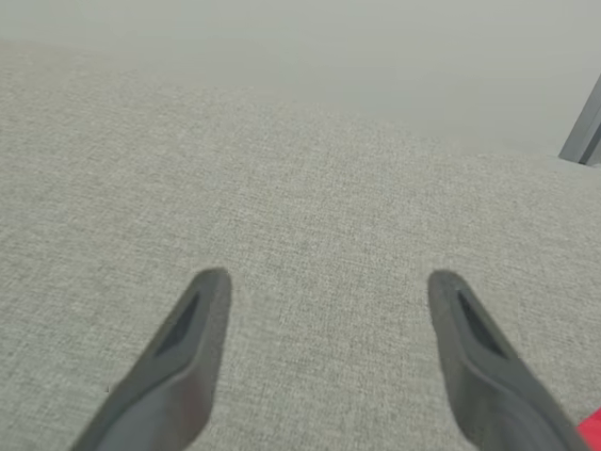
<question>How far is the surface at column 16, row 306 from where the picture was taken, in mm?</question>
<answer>198 millimetres</answer>
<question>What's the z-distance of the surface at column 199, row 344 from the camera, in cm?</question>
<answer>8.7 centimetres</answer>
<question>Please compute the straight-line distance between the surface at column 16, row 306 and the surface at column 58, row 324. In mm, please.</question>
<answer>18 millimetres</answer>
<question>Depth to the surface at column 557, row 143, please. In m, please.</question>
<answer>0.662 metres</answer>
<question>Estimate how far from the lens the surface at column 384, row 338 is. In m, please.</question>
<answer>0.203 metres</answer>
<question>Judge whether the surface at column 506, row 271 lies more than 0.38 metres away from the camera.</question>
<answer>No</answer>
